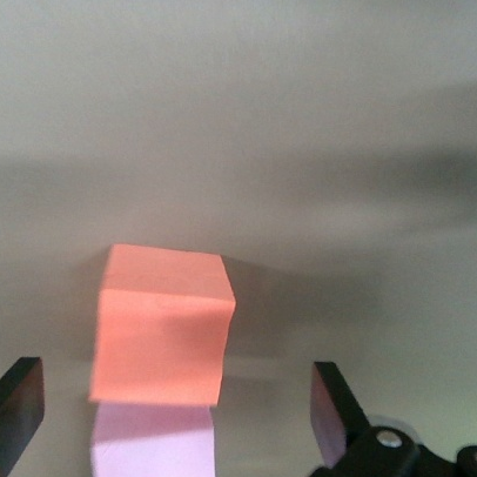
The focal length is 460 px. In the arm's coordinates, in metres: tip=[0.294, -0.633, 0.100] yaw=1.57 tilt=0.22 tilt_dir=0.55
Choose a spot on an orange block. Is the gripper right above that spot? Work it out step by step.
Orange block: at (165, 300)
Where the gripper would land: (172, 324)
Error right in the picture ≈ -0.003 m
Error up in the picture ≈ 0.012 m
Picture right, in the arm's axes = (cos(yaw), sin(yaw)) = (cos(1.57), sin(1.57)) = (0.001, 1.000)
Picture up, in the arm's axes = (-sin(yaw), cos(yaw)) = (-1.000, 0.001)
Move = error right × picture right + error up × picture up = -0.003 × (0.001, 1.000) + 0.012 × (-1.000, 0.001) = (-0.012, -0.003) m
New position = tip + move = (0.294, -0.633) + (-0.012, -0.003) = (0.282, -0.636) m
Distance to move = √((-0.012)² + (-0.003)²) = 0.012 m
Lined up (within 0.02 m)? 0.012 < 0.02, so yes
